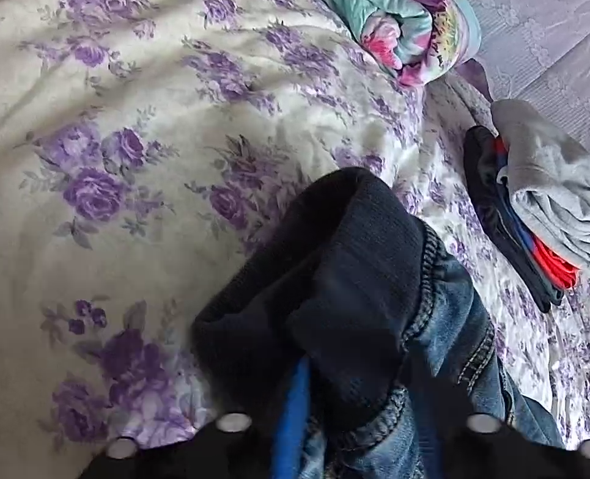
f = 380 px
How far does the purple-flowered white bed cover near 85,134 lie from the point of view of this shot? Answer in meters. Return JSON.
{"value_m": 0.116}
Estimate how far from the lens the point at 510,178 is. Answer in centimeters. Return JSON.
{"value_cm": 37.8}
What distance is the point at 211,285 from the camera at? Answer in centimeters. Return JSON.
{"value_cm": 12.4}
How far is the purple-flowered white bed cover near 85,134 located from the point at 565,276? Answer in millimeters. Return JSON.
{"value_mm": 574}
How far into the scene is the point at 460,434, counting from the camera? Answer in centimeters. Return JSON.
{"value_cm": 6.8}
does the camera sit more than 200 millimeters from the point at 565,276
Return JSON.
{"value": true}
